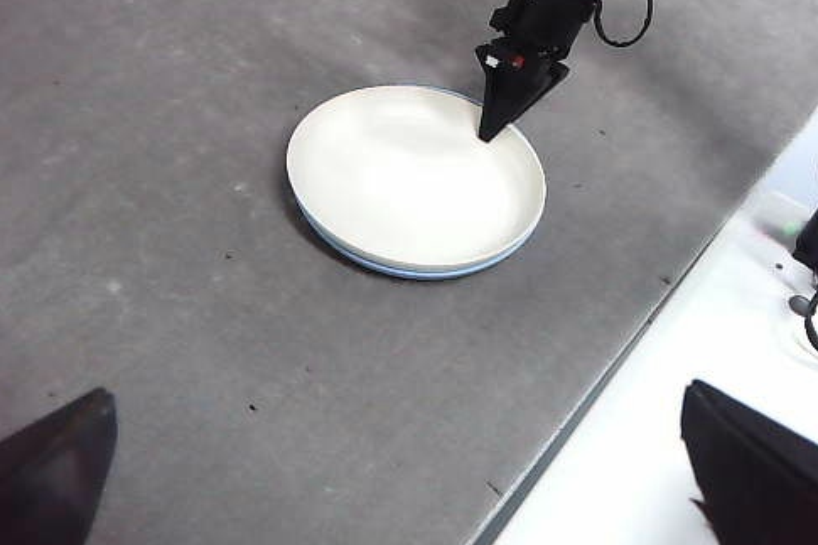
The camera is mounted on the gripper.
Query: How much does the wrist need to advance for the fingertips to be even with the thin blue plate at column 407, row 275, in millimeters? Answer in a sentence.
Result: Along the tool axis, the thin blue plate at column 407, row 275 sits beyond the tool tip by 403 mm.
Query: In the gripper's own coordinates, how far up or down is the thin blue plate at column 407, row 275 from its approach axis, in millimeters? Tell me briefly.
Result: Go 161 mm down.
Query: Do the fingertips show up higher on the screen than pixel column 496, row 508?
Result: Yes.
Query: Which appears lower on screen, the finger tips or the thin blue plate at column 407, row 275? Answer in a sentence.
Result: The finger tips are lower in the frame.
